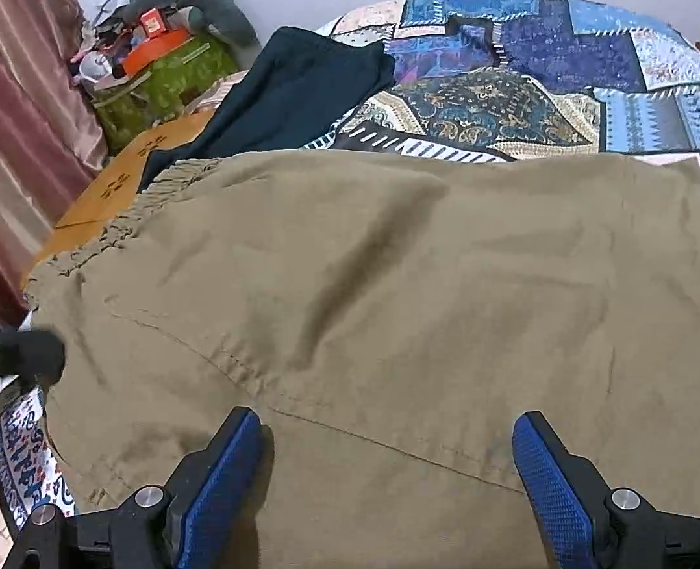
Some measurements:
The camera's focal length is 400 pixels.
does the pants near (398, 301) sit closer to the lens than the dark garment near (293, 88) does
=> Yes
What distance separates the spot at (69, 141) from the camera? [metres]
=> 1.392 m
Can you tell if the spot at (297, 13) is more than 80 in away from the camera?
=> No
